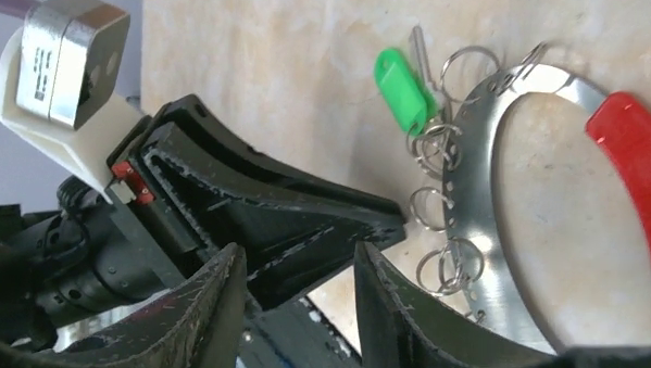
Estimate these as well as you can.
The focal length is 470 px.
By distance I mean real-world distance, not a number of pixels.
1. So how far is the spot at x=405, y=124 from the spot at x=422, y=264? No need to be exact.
The actual distance between the spot at x=405, y=124 and the spot at x=422, y=264 is close to 7 cm.
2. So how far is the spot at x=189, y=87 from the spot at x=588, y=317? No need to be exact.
The actual distance between the spot at x=189, y=87 and the spot at x=588, y=317 is close to 41 cm.
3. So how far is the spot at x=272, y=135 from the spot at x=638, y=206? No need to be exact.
The actual distance between the spot at x=272, y=135 and the spot at x=638, y=206 is close to 24 cm.
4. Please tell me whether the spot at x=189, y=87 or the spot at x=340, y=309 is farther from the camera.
Comparing the spot at x=340, y=309 and the spot at x=189, y=87, the more distant object is the spot at x=189, y=87.
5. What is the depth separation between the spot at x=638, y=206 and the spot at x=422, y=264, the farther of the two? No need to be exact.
Subtracting the depth of the spot at x=638, y=206 from that of the spot at x=422, y=264 gives 8 cm.
